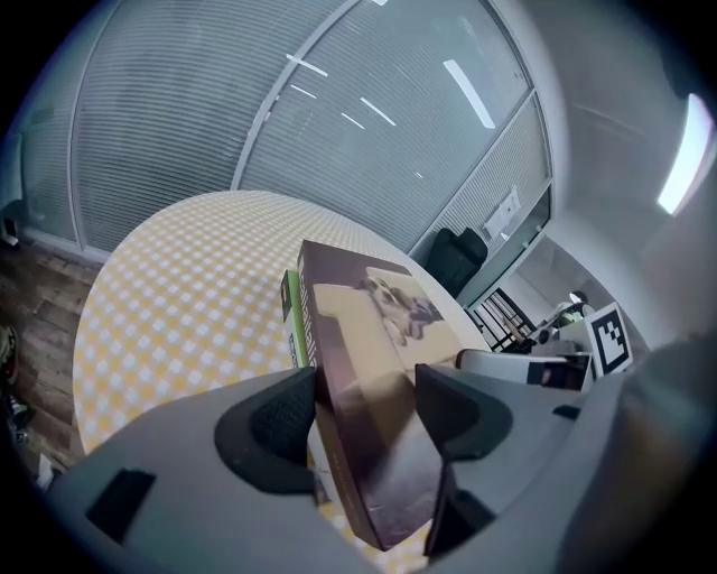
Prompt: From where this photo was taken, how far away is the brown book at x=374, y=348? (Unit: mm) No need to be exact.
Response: ~108 mm

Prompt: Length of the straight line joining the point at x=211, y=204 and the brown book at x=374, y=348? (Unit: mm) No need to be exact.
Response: ~410 mm

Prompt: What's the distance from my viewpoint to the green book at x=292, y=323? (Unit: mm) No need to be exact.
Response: ~159 mm

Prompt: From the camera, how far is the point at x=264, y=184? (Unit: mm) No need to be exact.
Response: ~606 mm

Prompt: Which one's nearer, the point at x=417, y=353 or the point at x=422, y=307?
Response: the point at x=417, y=353

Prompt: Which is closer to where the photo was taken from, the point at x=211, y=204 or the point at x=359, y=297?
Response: the point at x=359, y=297

